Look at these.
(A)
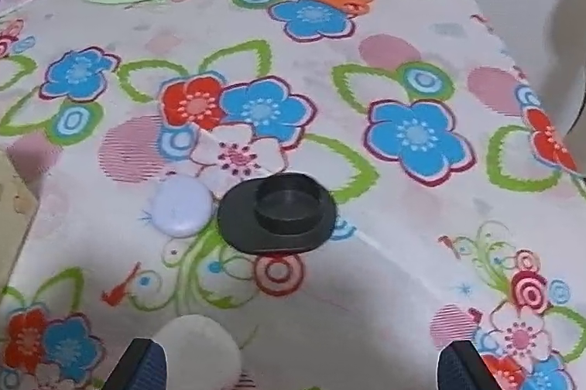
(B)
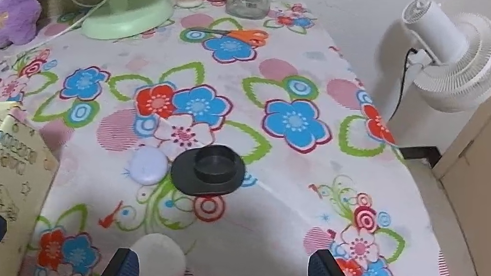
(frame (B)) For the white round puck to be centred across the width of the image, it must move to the right.
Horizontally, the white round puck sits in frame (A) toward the left.
